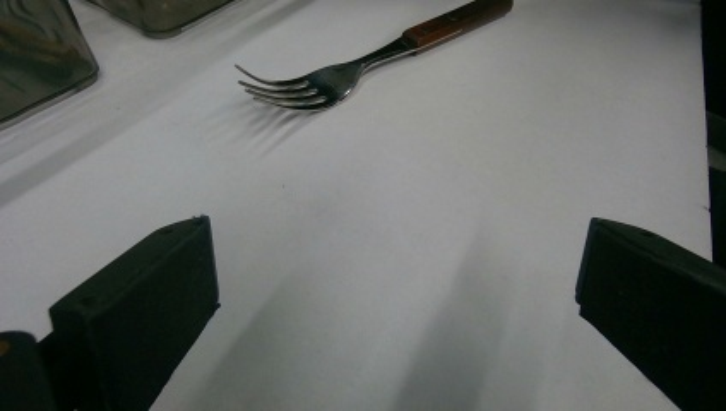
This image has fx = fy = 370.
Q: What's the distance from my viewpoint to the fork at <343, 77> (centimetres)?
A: It's roughly 18.1cm from the lens.
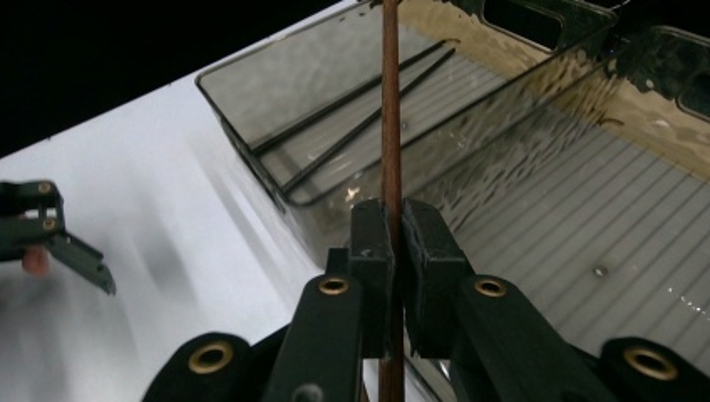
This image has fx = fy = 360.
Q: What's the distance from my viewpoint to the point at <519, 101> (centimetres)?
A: It's roughly 24.1cm from the lens.
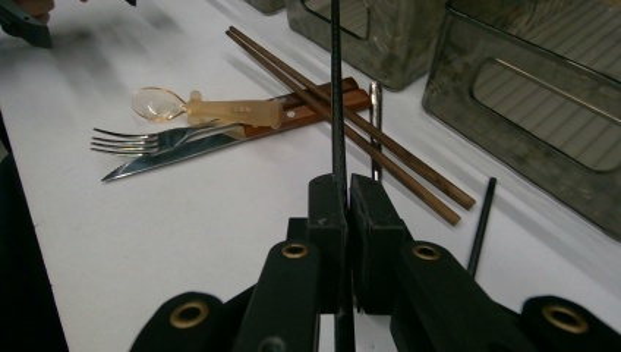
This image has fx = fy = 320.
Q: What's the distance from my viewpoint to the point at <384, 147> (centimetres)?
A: It's roughly 22.3cm from the lens.
